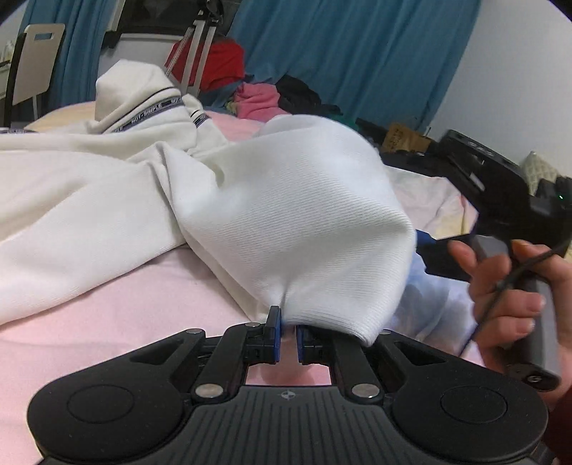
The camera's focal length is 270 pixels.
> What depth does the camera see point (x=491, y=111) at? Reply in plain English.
Around 1.23 m.
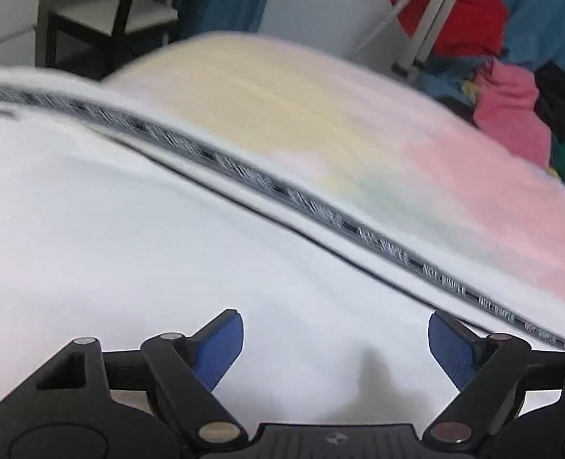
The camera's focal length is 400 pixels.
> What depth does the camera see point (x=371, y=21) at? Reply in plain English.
Around 1.51 m.
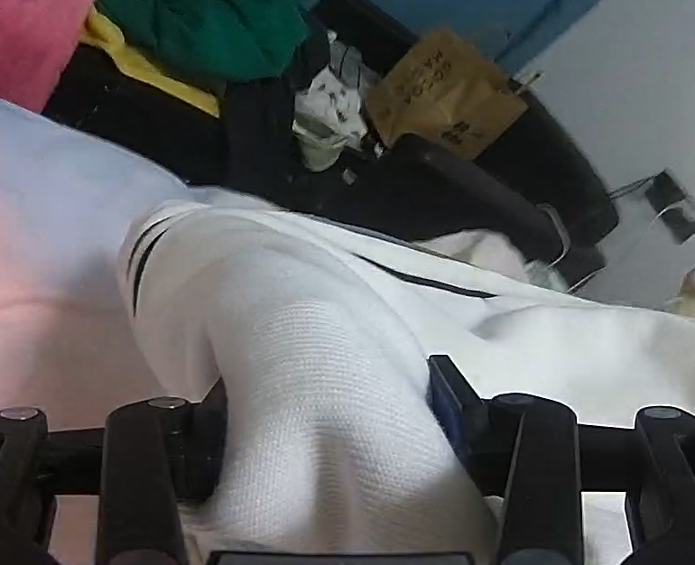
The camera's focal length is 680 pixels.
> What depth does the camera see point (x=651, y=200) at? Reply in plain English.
Around 1.45 m.
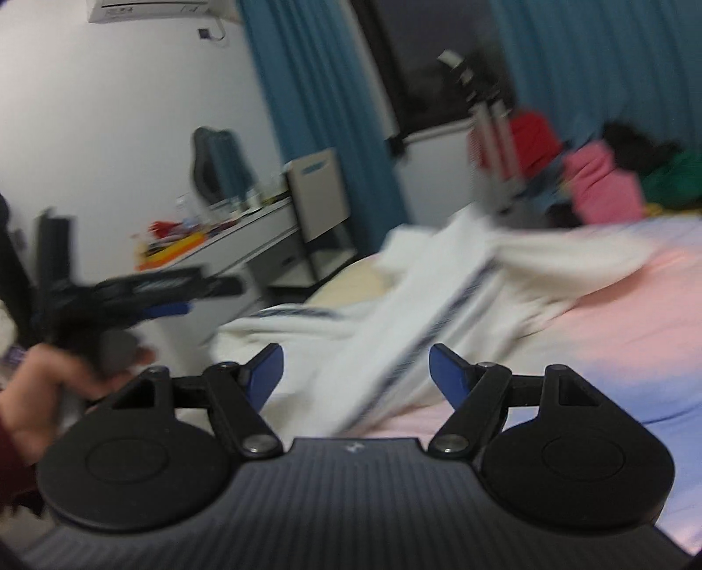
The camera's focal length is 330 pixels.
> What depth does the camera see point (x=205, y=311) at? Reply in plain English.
Around 1.21 m.
